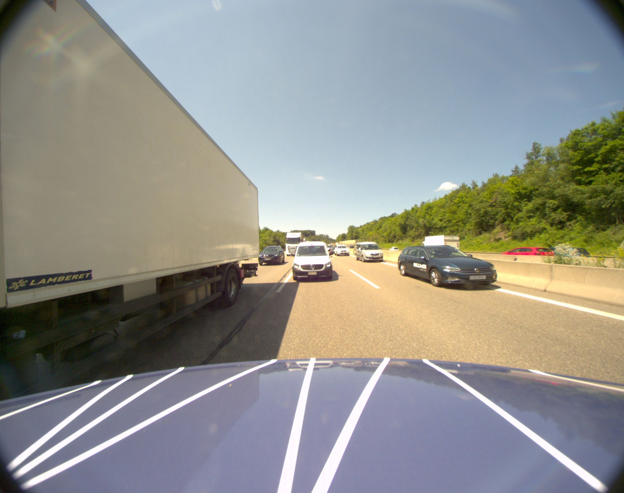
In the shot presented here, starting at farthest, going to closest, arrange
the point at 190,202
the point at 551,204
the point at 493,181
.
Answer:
the point at 493,181
the point at 551,204
the point at 190,202

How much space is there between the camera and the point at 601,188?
25.8 metres

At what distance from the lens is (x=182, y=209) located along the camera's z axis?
363cm

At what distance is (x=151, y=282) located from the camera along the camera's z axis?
2.89 metres

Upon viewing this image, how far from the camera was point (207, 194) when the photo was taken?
14.9ft

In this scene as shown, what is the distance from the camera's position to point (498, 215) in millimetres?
42837

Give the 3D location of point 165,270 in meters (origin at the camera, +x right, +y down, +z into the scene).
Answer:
(-2.15, 0.31, 3.18)

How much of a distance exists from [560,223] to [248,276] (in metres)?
46.5

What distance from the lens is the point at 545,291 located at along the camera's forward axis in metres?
6.33

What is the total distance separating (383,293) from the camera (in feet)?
24.4

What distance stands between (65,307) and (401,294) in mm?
7437

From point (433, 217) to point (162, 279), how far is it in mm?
73497

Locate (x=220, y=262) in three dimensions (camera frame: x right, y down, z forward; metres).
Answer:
(-2.15, 0.30, 5.08)

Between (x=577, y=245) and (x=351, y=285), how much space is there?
35.2 meters

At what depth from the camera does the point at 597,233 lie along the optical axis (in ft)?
86.8

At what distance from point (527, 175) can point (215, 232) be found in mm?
56299

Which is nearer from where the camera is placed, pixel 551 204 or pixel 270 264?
pixel 270 264

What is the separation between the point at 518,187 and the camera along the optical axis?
3808 centimetres

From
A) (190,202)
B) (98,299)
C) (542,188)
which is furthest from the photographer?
(542,188)

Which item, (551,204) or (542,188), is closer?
(551,204)

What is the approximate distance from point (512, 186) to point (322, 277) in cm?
5403

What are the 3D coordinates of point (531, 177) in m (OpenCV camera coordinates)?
(39.39, -12.88, 39.62)

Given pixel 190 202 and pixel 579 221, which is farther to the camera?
pixel 579 221
